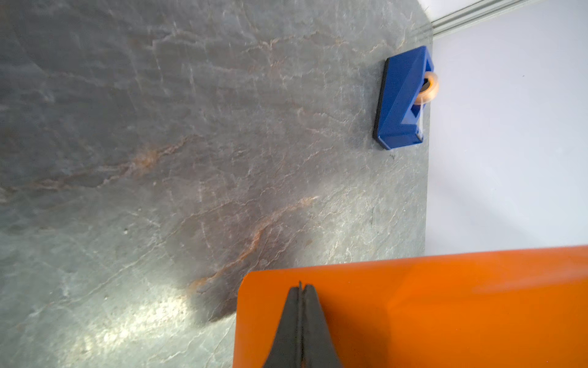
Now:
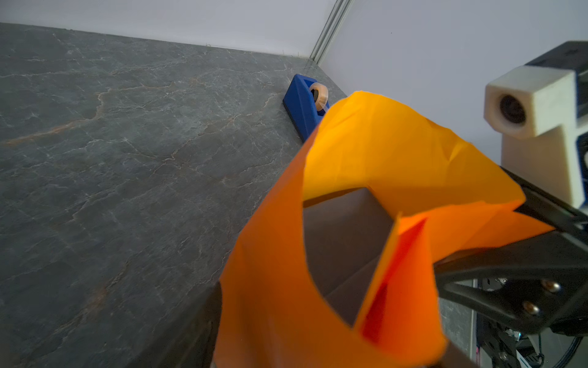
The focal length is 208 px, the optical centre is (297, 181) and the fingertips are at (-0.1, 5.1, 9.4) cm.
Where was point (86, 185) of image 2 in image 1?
[178, 11]
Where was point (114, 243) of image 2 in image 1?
[181, 109]
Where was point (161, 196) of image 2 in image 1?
[242, 85]
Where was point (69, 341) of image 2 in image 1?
[109, 186]
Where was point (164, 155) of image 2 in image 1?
[264, 36]
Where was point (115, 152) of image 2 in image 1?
out of view
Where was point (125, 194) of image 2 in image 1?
[211, 56]
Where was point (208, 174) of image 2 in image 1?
[290, 93]
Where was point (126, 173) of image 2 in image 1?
[222, 28]
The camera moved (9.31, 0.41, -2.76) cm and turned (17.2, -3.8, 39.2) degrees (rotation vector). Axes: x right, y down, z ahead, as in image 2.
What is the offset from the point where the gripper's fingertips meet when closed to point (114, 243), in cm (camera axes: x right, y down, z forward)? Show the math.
In image 1: (181, 109)
Lens distortion: small
Without the rotation = (181, 109) rotated by (-17.2, 3.8, -39.2) degrees = (199, 251)
Shift in x = 199 - 114 = 85 px
Pixels from centre = 199 - 297 = -98 px
Depth = (focal length * move right - pixels from centre * move ahead) / shift = (208 * 9.31 - (-98) * (-2.76)) / 85 = (1936.48 - 270.48) / 85 = 1666 / 85 = 19.6 cm
Right of the camera: about -17.4 cm
Down from the camera: about 5.5 cm
From the fingertips = (right, down, depth) - fingertips = (-17.4, 5.5, 19.6) - (-0.1, 5.1, 9.4) = (-17.3, 0.4, 10.2) cm
Between the fingers? no
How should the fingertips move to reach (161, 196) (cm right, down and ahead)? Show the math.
In image 1: (242, 85)
Lens distortion: small
Without the rotation = (242, 85) rotated by (-17.2, 3.8, -39.2) degrees = (234, 196)
Shift in x = 234 - 161 = 73 px
Pixels from centre = 234 - 297 = -63 px
Depth = (focal length * move right - pixels from centre * move ahead) / shift = (208 * 9.31 - (-63) * (-2.76)) / 73 = (1936.48 - 173.88) / 73 = 1762.6 / 73 = 24.1 cm
Right of the camera: about -15.9 cm
Down from the camera: about 1.6 cm
From the fingertips = (right, down, depth) - fingertips = (-15.9, 1.6, 24.1) - (-0.1, 5.1, 9.4) = (-15.8, -3.5, 14.7) cm
Between the fingers? no
